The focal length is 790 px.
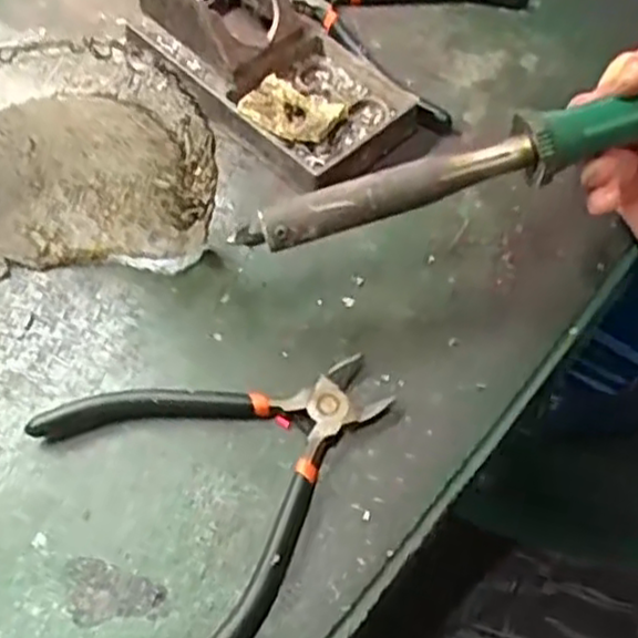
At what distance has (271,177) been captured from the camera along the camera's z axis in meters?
0.420

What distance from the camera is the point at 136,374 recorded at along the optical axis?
35.9 cm

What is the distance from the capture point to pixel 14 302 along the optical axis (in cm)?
37.9

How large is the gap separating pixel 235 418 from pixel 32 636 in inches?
4.65

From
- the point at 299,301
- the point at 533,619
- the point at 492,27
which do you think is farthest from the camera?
the point at 492,27

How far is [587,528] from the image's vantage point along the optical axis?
1.073 m

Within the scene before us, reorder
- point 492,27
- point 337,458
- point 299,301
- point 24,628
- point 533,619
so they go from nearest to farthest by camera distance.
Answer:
point 24,628 < point 337,458 < point 299,301 < point 533,619 < point 492,27

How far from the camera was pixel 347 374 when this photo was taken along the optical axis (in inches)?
14.02

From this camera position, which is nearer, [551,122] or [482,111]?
[551,122]

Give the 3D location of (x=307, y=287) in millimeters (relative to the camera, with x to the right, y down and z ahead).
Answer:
(-6, -15, 382)

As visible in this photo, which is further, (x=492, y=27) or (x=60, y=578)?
(x=492, y=27)

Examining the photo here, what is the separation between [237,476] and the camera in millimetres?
335

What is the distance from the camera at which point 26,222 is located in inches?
14.99

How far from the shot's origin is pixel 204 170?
0.344 meters

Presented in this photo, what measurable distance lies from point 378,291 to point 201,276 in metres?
0.087

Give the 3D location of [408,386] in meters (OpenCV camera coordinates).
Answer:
(0.040, 0.030, 0.359)

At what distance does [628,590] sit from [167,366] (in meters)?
0.952

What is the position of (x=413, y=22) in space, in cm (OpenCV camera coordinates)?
(5.6, -17.7, 47.4)

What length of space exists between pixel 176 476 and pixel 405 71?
0.265 m

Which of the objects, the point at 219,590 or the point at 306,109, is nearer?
the point at 219,590

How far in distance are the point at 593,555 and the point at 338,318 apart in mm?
865

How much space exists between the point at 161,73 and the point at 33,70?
5.6 centimetres

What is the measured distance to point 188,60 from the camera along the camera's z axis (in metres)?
0.426
